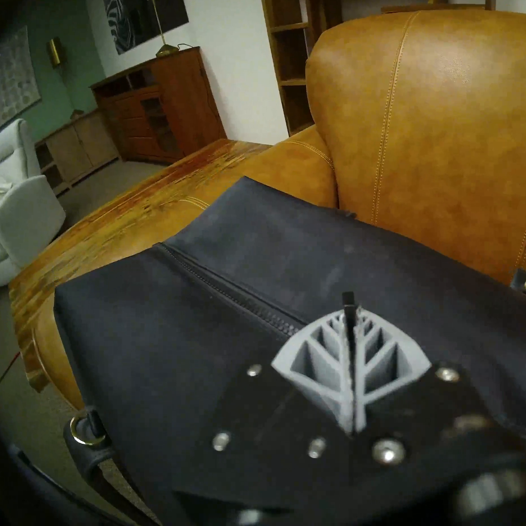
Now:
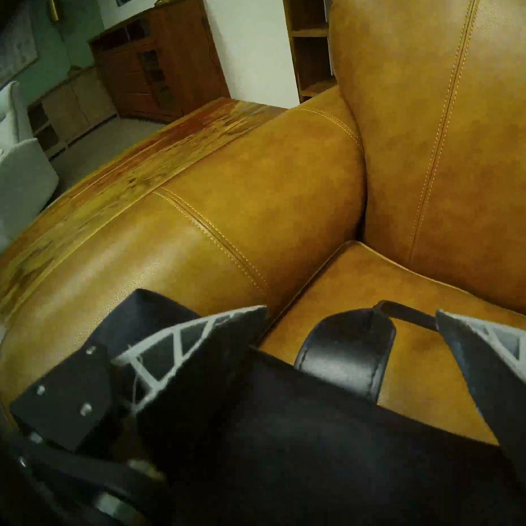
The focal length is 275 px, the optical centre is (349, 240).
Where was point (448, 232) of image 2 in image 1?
[396, 218]
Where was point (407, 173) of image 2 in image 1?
[363, 178]
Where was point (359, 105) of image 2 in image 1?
[328, 134]
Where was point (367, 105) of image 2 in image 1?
[333, 134]
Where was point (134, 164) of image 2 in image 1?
[149, 193]
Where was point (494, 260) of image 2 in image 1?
[430, 234]
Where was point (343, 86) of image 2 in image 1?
[317, 123]
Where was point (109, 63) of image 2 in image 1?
[113, 109]
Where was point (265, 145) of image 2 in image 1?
[261, 164]
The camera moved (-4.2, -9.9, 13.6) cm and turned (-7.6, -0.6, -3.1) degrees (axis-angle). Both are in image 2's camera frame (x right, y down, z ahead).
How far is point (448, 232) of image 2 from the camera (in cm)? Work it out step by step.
Match in image 1: (396, 218)
Lens distortion: small
Without the rotation = (396, 218) rotated by (7.6, 0.6, 3.1) degrees = (402, 183)
Parallax in y = 183 - 232 = -49 px
Pixels from centre = 183 - 240 = -57 px
Depth = (focal length * move down - pixels from centre * move ahead) / parallax = (275 * (-9.9) - (-57) * 13.6) / (-49) = (-2722.5 - (-775.2)) / (-49) = -1947.3 / (-49) = 39.7 cm
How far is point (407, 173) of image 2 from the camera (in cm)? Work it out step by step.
Match in image 1: (363, 178)
Lens distortion: small
Without the rotation = (363, 178) rotated by (7.6, 0.6, 3.1) degrees = (371, 139)
Parallax in x = 371 - 407 = -36 px
Pixels from centre = 371 - 349 = 22 px
Depth = (focal length * move right - pixels from centre * move ahead) / parallax = (275 * (-4.2) - 22 * 13.6) / (-36) = (-1155 - 299.2) / (-36) = -1454.2 / (-36) = 40.4 cm
